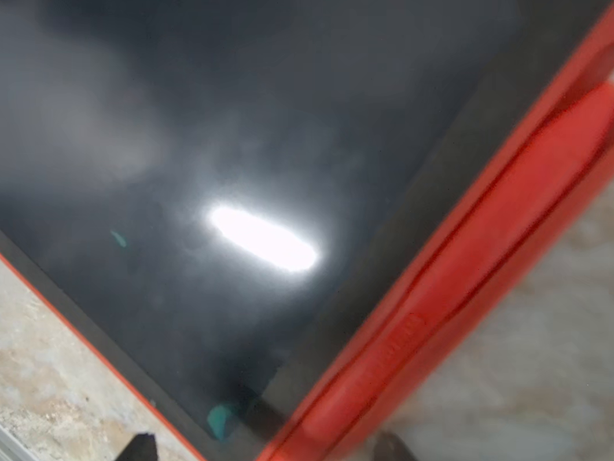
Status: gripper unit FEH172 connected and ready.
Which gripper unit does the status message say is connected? The connected gripper unit is FEH172.
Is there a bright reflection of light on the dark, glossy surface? Yes, a bright white reflection shows on it.
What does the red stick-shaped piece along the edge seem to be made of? It seems to be made of plastic.
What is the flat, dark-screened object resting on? A mottled, stone-like surface
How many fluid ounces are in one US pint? 16 fluid ounces
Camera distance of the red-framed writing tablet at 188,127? About 91 millimetres.
